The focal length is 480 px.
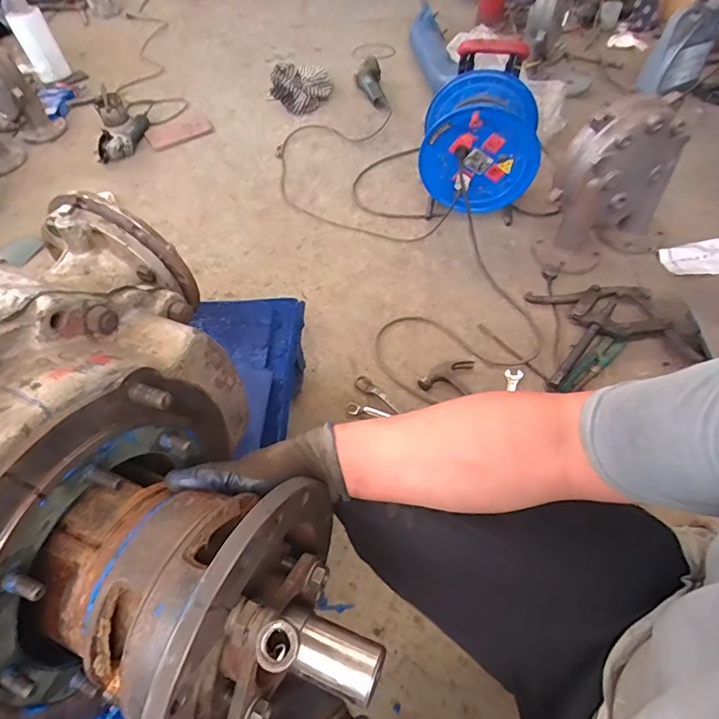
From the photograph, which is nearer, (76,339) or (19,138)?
(76,339)

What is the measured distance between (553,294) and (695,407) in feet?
3.15

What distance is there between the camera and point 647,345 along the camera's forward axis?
1101 mm

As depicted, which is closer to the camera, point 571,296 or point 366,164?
point 571,296

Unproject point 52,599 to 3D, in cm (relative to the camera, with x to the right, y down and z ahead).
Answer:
(-25.7, 20.1, 40.4)

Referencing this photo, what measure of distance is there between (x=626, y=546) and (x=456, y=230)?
1.05 metres

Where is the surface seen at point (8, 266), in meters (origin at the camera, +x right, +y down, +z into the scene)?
(-0.999, -0.264, 1.378)

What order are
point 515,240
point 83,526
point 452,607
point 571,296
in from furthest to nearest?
point 515,240 → point 571,296 → point 452,607 → point 83,526

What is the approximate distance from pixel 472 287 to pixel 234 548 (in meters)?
1.05

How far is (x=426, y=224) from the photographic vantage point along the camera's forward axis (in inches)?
54.93

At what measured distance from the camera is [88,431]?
379 millimetres

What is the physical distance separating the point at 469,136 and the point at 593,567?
104.0cm

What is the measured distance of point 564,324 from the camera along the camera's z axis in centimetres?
116.3

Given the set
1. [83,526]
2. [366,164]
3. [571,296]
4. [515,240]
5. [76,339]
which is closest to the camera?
[83,526]

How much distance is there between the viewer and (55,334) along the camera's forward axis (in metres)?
0.42

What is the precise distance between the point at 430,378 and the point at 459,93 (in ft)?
2.45

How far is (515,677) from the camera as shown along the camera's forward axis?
477 mm

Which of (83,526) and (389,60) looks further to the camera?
(389,60)

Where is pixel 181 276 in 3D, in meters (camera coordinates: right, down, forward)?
(-0.240, -0.113, 0.653)

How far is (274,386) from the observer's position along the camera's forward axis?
83.6 centimetres

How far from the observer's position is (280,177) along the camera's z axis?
1638 mm

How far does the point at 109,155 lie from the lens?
5.427 feet

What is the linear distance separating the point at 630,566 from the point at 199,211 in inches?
54.94
